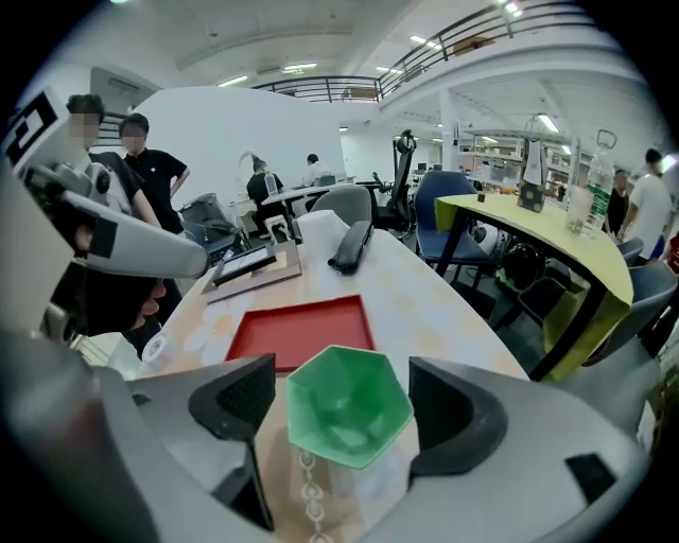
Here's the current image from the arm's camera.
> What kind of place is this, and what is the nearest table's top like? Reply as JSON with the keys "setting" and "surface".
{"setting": "large indoor workspace", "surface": "pale tabletop with a floral pattern"}
> is pixel (347,299) closer than 10 cm to the camera
no
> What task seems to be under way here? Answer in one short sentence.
The gripper seems to be moving a green cup, perhaps to or from the red tray.
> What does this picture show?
A wide-angle view from a gripper holding a green hexagonal cup over a table with a red tray, in a large room with people, chairs and other tables.
> I wonder if pixel (204,176) is further away from the camera than the red tray @ (302,329).
yes
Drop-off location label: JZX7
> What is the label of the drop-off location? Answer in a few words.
JZX7
